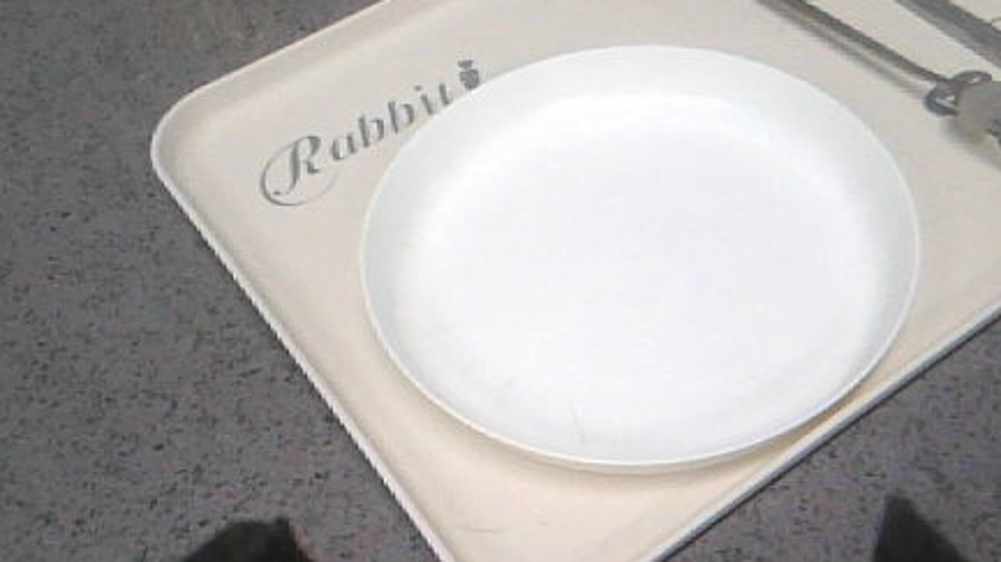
Suppose a toy car drives from the cream tray near (273, 156) straight to the photo's left side. Does it have to cross the middle of the photo?
Answer:
no
Would rotating the camera to the left push the cream tray near (273, 156) further from the centre of view?
Answer:
no
